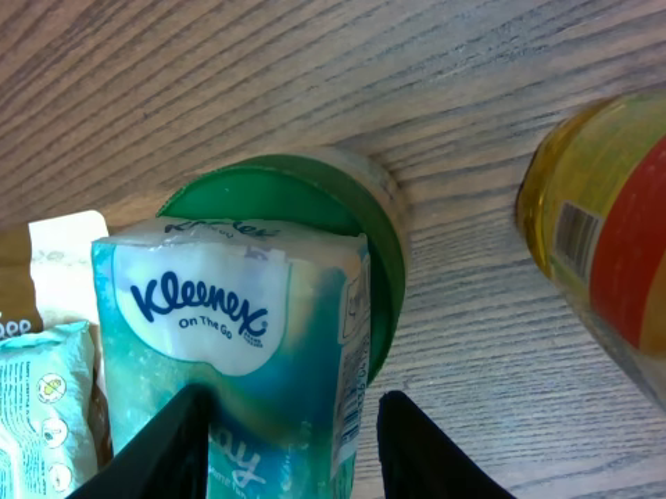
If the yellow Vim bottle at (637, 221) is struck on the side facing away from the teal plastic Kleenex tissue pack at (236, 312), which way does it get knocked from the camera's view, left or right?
left
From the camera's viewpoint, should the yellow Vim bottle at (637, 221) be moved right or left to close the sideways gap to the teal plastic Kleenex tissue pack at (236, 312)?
left
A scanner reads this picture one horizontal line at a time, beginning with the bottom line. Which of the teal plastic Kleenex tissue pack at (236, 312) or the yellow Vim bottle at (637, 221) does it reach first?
the teal plastic Kleenex tissue pack
